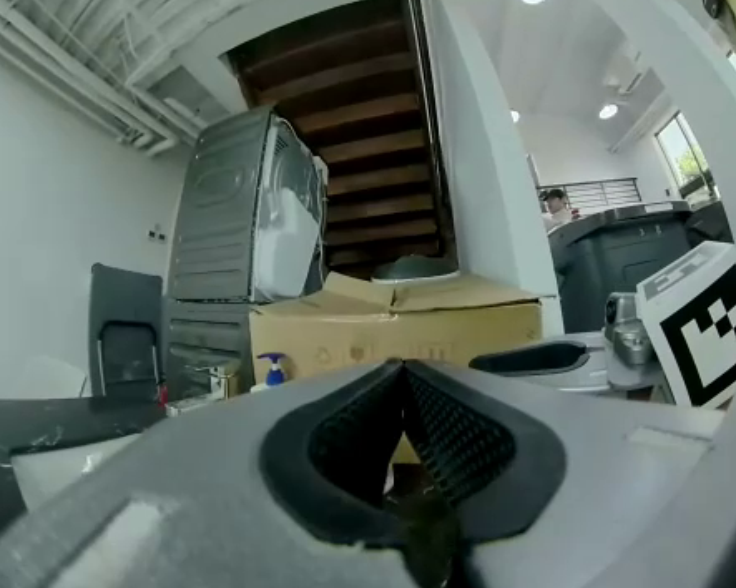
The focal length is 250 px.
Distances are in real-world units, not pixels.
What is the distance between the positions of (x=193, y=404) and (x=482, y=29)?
4725 mm

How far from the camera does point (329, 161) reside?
170.2 centimetres

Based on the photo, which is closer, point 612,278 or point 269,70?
point 612,278

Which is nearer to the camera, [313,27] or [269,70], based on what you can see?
[313,27]

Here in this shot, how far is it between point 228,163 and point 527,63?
4920 mm

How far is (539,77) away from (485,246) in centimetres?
483.5

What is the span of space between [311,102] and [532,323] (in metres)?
1.841

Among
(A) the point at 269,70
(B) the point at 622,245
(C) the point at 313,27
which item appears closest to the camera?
(B) the point at 622,245

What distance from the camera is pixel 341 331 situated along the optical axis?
40.3 centimetres

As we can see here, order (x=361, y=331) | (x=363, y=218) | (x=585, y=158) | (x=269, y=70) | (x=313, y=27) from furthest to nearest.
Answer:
(x=585, y=158), (x=363, y=218), (x=269, y=70), (x=313, y=27), (x=361, y=331)

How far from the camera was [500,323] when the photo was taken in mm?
333

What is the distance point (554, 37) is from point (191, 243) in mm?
5184

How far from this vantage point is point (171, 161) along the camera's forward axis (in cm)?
203.6

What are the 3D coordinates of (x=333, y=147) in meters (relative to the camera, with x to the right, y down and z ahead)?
(-0.290, -1.102, 1.688)

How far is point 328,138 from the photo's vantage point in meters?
1.617

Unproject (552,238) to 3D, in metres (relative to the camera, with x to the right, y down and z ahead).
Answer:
(0.625, -0.167, 0.703)

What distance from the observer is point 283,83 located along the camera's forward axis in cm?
134.6

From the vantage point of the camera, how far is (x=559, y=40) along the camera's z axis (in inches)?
76.74

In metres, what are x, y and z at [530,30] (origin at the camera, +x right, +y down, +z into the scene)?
(2.373, -3.809, 1.938)

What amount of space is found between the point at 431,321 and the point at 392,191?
1834 millimetres

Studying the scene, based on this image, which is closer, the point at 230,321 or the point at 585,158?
the point at 230,321

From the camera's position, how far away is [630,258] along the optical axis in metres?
0.499

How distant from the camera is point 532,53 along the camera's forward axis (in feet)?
7.701
